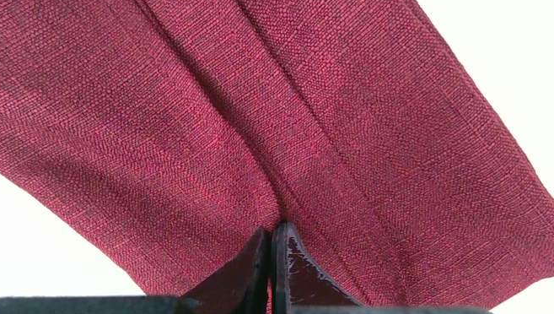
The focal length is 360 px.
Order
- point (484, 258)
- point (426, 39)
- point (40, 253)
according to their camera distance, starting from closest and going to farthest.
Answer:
point (426, 39) < point (484, 258) < point (40, 253)

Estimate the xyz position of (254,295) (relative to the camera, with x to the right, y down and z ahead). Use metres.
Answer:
(-0.005, 0.030, 0.078)

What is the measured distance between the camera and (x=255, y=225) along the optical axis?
14.4 centimetres

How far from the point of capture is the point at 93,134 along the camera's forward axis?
5.09 inches

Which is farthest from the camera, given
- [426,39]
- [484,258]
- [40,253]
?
[40,253]

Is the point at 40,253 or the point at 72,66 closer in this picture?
the point at 72,66

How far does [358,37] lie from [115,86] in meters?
0.084

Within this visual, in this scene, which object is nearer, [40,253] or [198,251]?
[198,251]

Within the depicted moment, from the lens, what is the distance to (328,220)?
14.1 centimetres

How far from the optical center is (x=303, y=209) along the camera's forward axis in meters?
0.141

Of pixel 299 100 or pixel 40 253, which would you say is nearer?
pixel 299 100

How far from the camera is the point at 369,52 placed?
0.119 m

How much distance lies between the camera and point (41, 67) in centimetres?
12.1

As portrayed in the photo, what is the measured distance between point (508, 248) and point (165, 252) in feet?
0.443

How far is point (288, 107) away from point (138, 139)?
0.055m

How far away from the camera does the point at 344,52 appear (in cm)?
12.0

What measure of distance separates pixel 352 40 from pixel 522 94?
0.211 ft

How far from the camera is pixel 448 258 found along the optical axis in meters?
0.138

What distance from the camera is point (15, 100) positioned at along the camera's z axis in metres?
0.121

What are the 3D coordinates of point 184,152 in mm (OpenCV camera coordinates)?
(-34, -2, 135)

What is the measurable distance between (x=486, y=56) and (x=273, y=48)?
7.3 centimetres

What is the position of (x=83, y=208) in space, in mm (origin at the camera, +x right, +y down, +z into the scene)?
(-72, 19, 136)

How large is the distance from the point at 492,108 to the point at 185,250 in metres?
0.127
